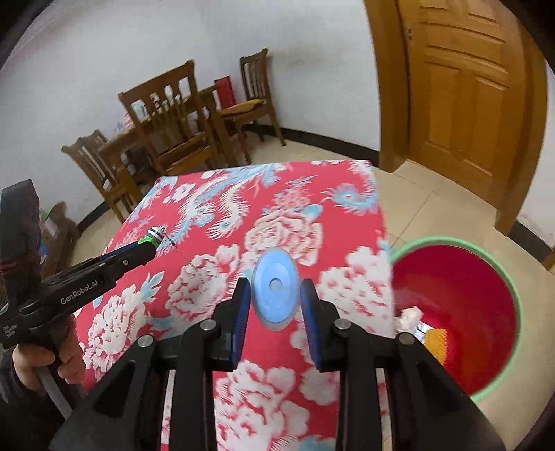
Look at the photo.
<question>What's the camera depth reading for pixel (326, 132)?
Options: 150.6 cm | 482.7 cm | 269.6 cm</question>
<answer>150.6 cm</answer>
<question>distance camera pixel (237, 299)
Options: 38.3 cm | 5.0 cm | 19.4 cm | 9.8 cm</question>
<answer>9.8 cm</answer>
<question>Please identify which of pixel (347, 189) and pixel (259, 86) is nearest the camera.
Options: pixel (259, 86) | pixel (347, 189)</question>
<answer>pixel (347, 189)</answer>
